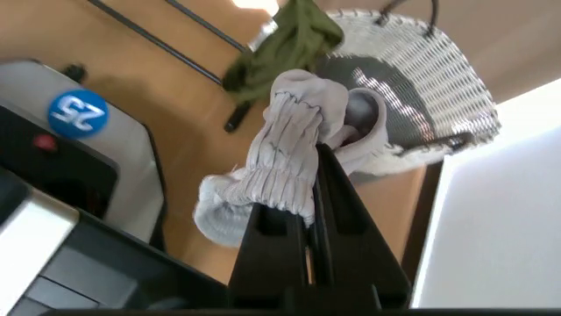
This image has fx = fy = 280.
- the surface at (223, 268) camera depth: 0.773 meters
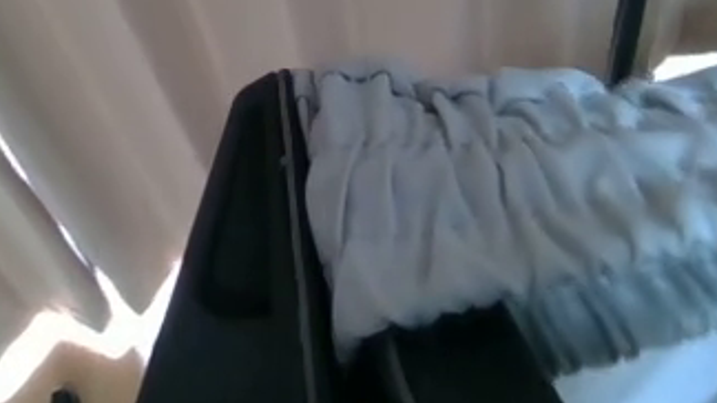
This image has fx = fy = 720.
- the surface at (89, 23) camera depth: 0.757 meters
